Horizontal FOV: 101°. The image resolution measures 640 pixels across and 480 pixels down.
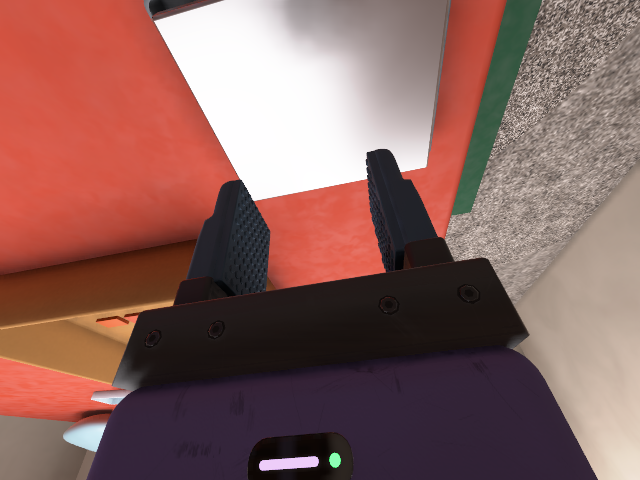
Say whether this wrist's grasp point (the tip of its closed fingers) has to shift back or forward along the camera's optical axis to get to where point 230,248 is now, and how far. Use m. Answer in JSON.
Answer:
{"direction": "back", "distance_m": 0.033}

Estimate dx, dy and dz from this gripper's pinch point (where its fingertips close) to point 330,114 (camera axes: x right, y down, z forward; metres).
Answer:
(0.014, -0.101, 0.129)

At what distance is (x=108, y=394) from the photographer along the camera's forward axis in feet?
4.234

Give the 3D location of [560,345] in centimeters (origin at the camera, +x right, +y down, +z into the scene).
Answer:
(185.8, 81.5, 206.0)

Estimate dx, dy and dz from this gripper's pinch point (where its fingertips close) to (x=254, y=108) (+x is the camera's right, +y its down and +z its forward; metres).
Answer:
(-0.057, -0.102, 0.120)

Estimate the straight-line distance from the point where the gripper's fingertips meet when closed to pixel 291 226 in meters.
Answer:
0.338

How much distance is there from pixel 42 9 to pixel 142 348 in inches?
13.40

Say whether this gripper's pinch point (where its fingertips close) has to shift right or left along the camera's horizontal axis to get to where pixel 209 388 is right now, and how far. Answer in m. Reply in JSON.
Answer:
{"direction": "left", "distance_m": 0.021}

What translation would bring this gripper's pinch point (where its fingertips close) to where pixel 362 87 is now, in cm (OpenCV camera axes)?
(4.2, -11.7, 11.2)

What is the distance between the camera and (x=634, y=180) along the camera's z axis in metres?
1.335

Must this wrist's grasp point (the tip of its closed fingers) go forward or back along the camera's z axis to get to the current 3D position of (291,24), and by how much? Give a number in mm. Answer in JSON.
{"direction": "forward", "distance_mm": 74}

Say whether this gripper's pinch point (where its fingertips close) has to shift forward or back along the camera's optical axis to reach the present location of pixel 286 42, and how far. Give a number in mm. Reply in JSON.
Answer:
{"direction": "forward", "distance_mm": 82}

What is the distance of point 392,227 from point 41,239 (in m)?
0.618

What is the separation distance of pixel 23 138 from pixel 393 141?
43.3 centimetres

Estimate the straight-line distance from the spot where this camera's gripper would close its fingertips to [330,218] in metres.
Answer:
0.326

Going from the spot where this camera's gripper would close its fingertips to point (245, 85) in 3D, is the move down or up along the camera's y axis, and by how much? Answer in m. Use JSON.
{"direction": "up", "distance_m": 0.115}

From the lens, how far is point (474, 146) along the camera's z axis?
1.179 meters

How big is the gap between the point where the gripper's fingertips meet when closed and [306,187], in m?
0.202

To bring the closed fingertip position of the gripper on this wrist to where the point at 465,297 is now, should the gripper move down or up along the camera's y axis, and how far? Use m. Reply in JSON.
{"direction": "down", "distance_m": 0.034}

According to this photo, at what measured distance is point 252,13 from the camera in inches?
7.76
